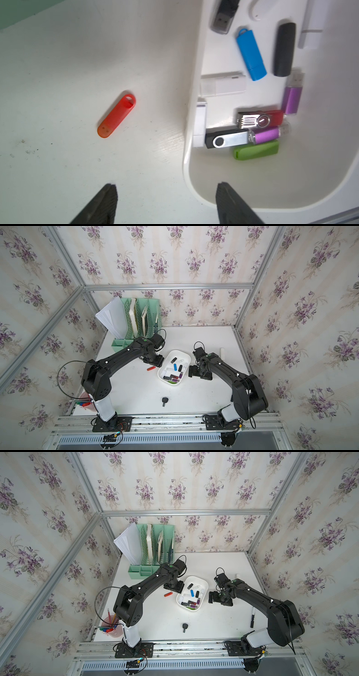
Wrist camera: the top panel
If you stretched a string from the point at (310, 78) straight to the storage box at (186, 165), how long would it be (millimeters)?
186 millimeters
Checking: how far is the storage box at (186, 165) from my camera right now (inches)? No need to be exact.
6 inches
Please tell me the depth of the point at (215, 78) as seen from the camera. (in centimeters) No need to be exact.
18 centimeters
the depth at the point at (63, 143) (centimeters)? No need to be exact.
19 centimeters
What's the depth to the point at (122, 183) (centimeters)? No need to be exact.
22 centimeters
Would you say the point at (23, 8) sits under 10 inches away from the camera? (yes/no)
Yes
